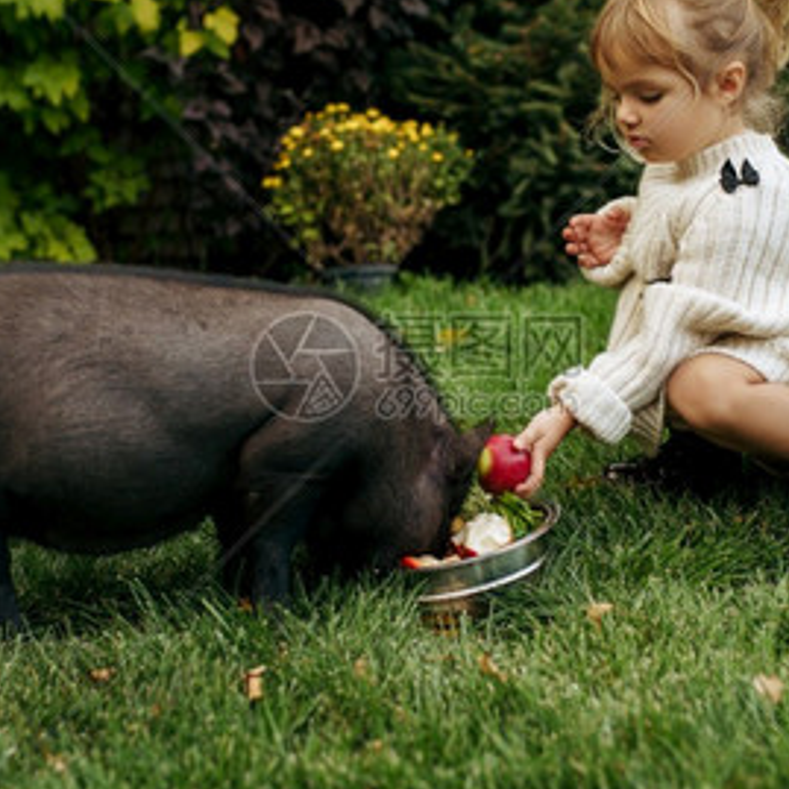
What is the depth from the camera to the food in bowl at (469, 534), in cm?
272.5
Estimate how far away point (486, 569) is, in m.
2.508
